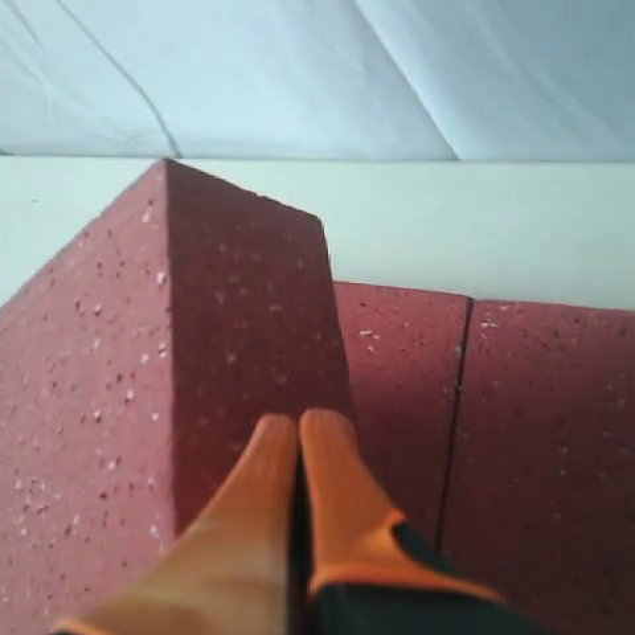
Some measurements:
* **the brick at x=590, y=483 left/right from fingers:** right by 10.4 centimetres
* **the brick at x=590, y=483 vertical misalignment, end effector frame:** down by 7.6 centimetres
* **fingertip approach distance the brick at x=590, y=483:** 9.5 centimetres
